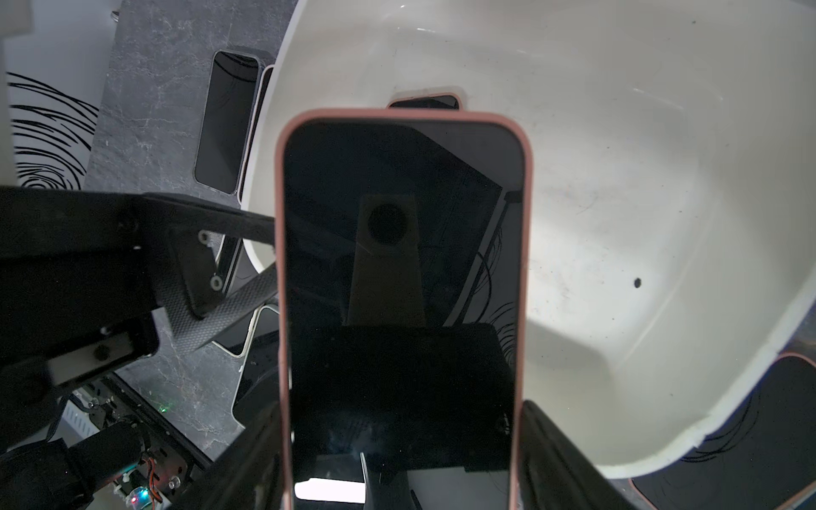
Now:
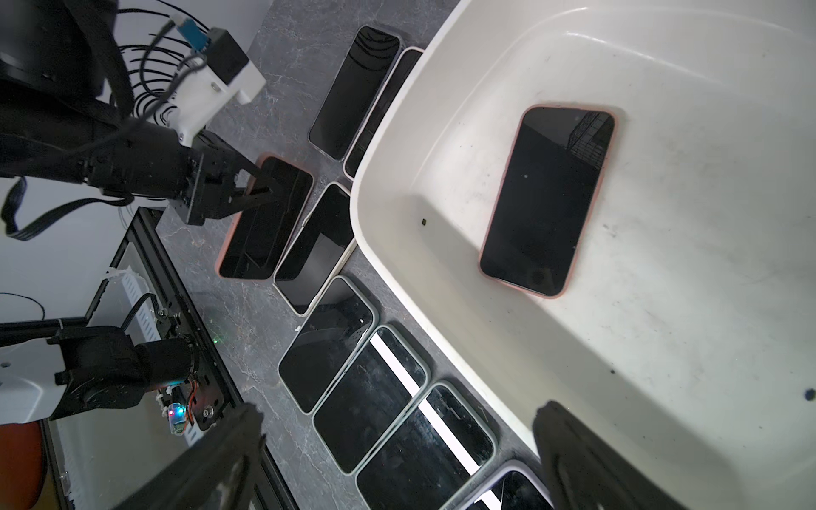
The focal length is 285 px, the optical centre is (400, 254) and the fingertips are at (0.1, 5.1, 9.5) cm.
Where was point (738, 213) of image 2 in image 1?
[563, 157]
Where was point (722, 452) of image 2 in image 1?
[594, 347]
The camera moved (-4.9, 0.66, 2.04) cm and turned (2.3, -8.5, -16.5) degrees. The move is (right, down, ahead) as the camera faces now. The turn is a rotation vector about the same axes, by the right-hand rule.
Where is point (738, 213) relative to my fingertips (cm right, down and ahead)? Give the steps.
Match in image 1: (563, 157)
Lens distortion: small
Corrected for the turn = (563, 157) rotated by (-2.3, 8.5, 16.5) degrees = (645, 221)
Disparity in x = 645 − 738 = -93 px
Pixels from centre = 645 − 400 = 245 px
Depth = (focal length × move right − pixels from centre × move ahead) ÷ disparity = (285 × (-4.9) − 245 × 2.04) ÷ (-93) = (-1396.5 − 499.8) ÷ (-93) = -1896.3 ÷ (-93) = 20.4 cm
Right of the camera ≈ 24.3 cm
Down from the camera ≈ -2.8 cm
Offset = (right, down, depth) − fingertips = (24.3, -2.8, 20.4) − (0.1, 5.1, 9.5) = (24.2, -7.9, 10.9) cm
Would the fingertips close on that exact spot? no
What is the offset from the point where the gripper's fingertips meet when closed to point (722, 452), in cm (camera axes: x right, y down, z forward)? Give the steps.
Match in image 1: (594, 347)
Lens distortion: small
Corrected for the turn = (594, 347) rotated by (-2.3, 8.5, 16.5) degrees = (624, 437)
Disparity in x = 624 − 722 = -98 px
Pixels from centre = 624 − 400 = 224 px
Depth = (focal length × move right − pixels from centre × move ahead) ÷ disparity = (285 × (-4.9) − 224 × 2.04) ÷ (-98) = (-1396.5 − 456.96) ÷ (-98) = -1853.46 ÷ (-98) = 18.9 cm
Right of the camera ≈ 21.4 cm
Down from the camera ≈ 12.2 cm
Offset = (right, down, depth) − fingertips = (21.4, 12.2, 18.9) − (0.1, 5.1, 9.5) = (21.3, 7.1, 9.4) cm
Would the fingertips close on that exact spot? no
